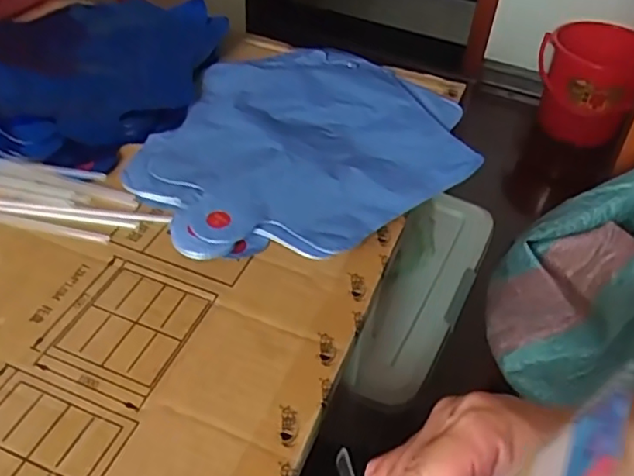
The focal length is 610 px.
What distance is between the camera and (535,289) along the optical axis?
0.630 metres

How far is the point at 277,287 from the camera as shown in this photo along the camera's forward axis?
0.375 meters

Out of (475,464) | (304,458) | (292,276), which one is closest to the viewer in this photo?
(475,464)

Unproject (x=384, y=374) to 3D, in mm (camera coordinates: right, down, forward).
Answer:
(88, 179, 803)

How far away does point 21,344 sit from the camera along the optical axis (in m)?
0.331

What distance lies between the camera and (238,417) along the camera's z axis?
1.019ft

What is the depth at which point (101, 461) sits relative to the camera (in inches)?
11.34

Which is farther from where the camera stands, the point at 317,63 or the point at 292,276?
the point at 317,63

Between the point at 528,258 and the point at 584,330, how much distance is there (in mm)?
107

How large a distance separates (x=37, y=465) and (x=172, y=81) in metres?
0.328

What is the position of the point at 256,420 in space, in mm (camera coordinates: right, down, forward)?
(-31, 93, 310)

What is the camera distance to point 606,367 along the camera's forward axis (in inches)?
24.13

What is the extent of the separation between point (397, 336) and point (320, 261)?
0.494 meters

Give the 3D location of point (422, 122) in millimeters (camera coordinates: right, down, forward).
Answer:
(88, -97, 512)

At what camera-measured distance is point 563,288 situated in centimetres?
63.2

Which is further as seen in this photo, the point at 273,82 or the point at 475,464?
the point at 273,82

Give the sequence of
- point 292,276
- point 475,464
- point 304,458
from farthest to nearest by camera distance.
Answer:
point 292,276, point 304,458, point 475,464

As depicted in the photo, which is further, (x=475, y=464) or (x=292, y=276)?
(x=292, y=276)

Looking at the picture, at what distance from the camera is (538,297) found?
63.4 centimetres

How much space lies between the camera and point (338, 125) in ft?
1.643

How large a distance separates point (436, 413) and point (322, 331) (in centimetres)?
10.3

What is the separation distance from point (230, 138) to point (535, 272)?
0.344 metres

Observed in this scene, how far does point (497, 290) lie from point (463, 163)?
24.3cm
